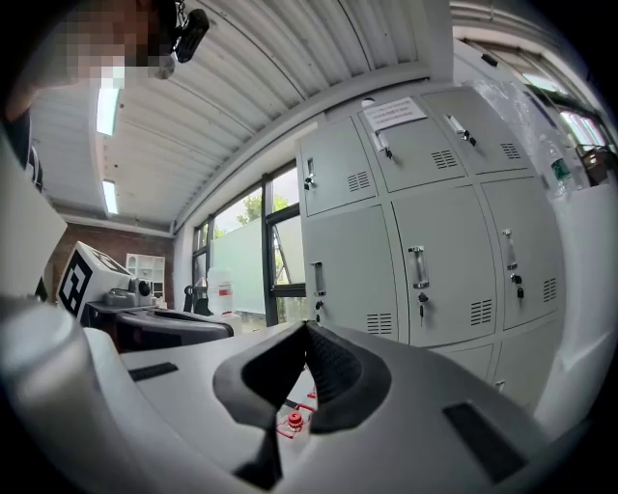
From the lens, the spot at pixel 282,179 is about 1739 mm away.
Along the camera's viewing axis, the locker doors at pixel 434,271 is 306 mm out.
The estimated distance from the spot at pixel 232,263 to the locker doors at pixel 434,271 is 2284 mm.
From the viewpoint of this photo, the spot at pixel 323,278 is 446 mm away.
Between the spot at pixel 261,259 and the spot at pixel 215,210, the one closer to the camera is the spot at pixel 261,259.
